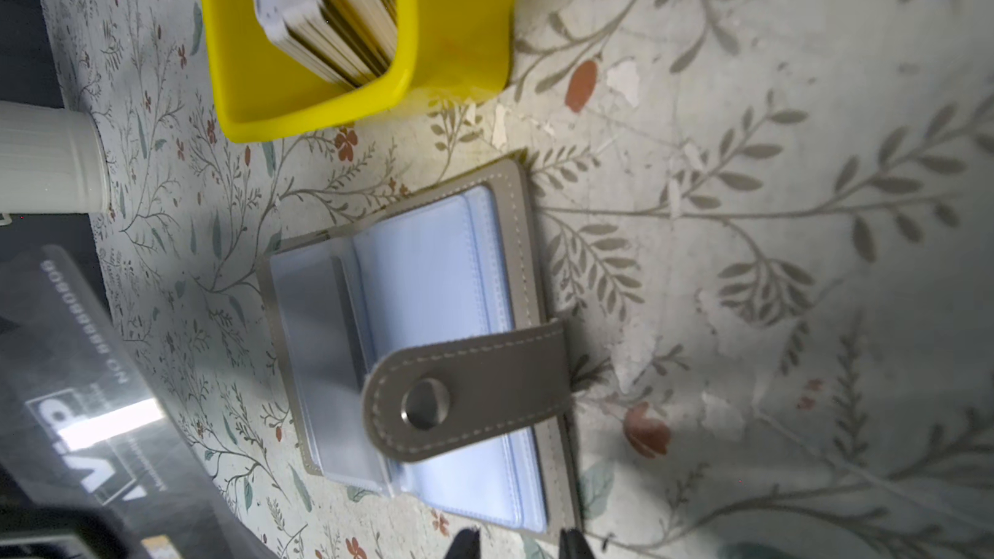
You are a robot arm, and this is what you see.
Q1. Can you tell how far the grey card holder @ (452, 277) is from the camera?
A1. about 0.124 metres

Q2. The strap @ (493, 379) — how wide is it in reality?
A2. about 0.020 metres

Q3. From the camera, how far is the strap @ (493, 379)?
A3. about 0.089 metres

